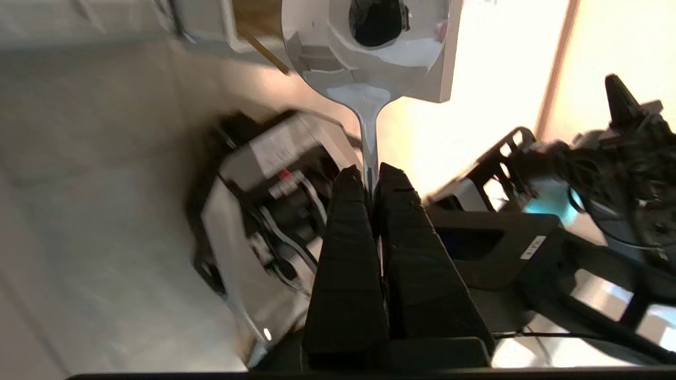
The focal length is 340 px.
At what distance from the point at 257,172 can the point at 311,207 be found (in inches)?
8.82

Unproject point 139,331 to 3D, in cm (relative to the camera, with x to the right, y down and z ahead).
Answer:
(-61.0, 42.9, 105.8)

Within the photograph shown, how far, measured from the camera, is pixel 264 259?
965 millimetres

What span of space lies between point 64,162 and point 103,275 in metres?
0.335

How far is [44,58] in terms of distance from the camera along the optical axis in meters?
0.664

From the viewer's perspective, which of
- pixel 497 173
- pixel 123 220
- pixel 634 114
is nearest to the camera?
pixel 634 114

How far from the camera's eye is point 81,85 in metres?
0.715

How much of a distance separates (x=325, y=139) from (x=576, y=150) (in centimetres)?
54.6

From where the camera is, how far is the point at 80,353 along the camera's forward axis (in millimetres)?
962

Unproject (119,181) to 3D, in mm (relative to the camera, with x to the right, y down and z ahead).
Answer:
(-533, -31, 838)

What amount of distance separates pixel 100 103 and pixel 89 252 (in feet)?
1.264

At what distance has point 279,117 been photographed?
0.843m

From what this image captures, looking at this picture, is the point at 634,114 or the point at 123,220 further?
the point at 123,220

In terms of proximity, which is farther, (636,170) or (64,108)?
(64,108)

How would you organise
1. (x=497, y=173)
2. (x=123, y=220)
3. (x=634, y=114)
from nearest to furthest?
1. (x=634, y=114)
2. (x=497, y=173)
3. (x=123, y=220)

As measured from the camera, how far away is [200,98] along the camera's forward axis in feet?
2.892

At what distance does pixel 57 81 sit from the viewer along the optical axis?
68.8 cm

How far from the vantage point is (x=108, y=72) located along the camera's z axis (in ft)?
2.411

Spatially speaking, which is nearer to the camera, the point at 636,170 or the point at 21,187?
the point at 636,170

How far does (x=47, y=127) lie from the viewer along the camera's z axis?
0.708m

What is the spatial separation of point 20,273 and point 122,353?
1.349 feet

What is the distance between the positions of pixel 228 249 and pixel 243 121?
0.337 metres

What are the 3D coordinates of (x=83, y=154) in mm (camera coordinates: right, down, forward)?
(-570, -88, 767)
